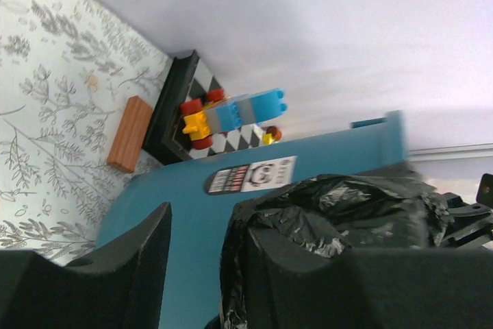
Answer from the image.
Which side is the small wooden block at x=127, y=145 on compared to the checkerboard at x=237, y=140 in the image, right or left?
Left
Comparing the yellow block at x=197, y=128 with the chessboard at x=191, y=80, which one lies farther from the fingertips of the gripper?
The chessboard
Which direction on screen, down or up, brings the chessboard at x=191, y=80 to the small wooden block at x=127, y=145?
Down
